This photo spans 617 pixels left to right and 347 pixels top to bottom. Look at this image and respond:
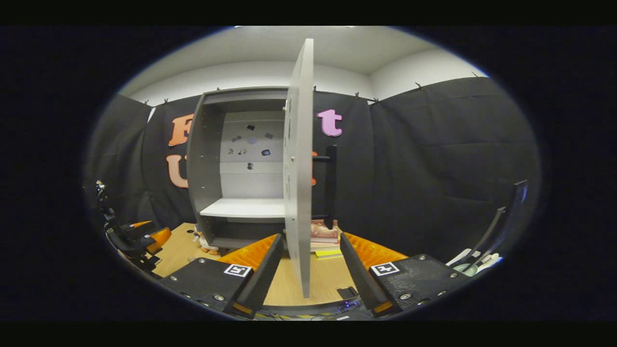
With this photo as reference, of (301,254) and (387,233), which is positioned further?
(387,233)

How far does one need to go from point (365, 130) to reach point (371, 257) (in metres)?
1.183

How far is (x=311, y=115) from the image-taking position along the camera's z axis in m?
0.152

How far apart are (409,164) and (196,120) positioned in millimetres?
1222

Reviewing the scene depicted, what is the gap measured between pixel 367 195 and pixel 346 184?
231 millimetres

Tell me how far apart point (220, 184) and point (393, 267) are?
87.9cm

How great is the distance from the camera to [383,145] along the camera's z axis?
1095 mm

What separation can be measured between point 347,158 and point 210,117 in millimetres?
939

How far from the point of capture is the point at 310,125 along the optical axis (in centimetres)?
15.2

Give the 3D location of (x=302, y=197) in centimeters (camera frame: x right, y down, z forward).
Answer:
(-0.7, 2.4, 15.5)

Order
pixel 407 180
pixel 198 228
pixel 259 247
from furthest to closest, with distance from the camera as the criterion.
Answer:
pixel 407 180
pixel 198 228
pixel 259 247

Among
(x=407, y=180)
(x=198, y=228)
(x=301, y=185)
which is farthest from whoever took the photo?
(x=407, y=180)

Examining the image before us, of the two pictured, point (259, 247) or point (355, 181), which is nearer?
point (259, 247)

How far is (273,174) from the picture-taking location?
827 mm

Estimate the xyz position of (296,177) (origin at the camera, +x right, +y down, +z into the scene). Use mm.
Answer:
(-13, 0, 152)

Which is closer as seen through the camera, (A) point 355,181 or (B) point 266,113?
(B) point 266,113

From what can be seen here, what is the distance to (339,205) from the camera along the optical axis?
1.126m

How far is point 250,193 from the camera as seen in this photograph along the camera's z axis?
2.654ft

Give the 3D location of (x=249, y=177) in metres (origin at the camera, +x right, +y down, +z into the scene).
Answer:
(-0.329, -0.002, 0.796)

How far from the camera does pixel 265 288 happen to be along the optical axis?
7.3 centimetres

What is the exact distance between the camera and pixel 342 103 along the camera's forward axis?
107.1 centimetres

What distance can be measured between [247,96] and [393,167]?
1.063 meters

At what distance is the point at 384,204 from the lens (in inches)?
44.01
